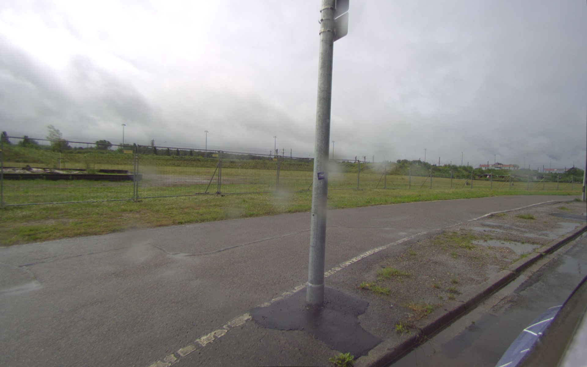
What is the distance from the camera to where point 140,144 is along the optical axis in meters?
10.8

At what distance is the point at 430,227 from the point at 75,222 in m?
8.42

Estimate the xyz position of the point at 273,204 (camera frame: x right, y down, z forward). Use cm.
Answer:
(-56, 79, 1034)

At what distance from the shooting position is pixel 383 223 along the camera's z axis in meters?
8.19

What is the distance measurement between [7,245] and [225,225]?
11.7ft

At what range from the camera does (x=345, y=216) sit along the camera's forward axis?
8933 mm

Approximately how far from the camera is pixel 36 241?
4.95m

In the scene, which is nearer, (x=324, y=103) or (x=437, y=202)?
(x=324, y=103)

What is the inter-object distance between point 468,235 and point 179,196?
10.5 metres

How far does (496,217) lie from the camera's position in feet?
36.2

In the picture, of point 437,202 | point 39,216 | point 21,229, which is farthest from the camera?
point 437,202

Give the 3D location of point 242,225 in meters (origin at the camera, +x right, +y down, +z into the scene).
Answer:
(-1.05, 0.98, 6.73)

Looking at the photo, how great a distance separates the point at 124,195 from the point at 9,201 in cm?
365

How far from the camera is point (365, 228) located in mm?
7396

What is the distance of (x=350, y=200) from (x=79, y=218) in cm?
918

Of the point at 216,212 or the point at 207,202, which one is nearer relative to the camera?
the point at 216,212

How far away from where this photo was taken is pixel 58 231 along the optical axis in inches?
219

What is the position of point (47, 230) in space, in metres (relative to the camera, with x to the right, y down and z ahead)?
(-4.48, 0.89, 5.60)

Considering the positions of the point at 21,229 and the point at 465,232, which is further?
the point at 465,232

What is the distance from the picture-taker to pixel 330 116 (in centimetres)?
321

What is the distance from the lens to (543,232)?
27.6ft

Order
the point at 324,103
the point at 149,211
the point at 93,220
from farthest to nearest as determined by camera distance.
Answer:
1. the point at 149,211
2. the point at 93,220
3. the point at 324,103

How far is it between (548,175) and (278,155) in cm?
3844
